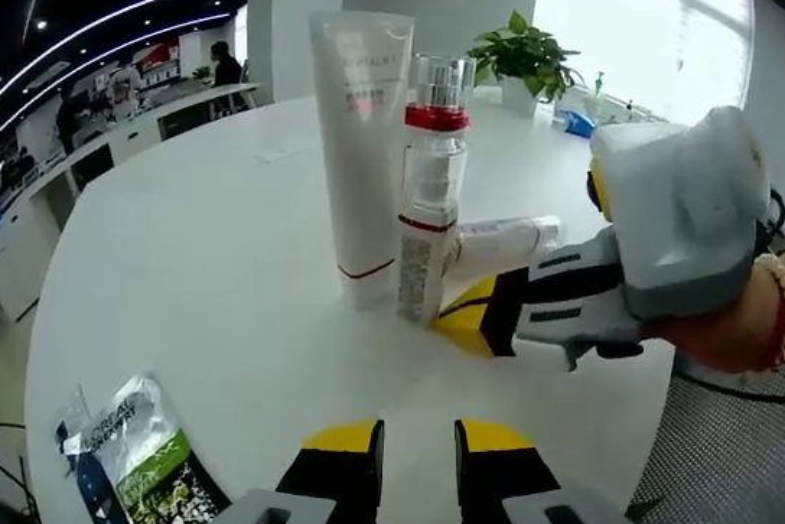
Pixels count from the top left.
Give me the width of the small bottle at (443, 81), please. Answer in millimeters.

~29 mm

What distance is the tall white squeeze tube at (360, 48) from the camera at? Answer in millimeters.

~108 mm

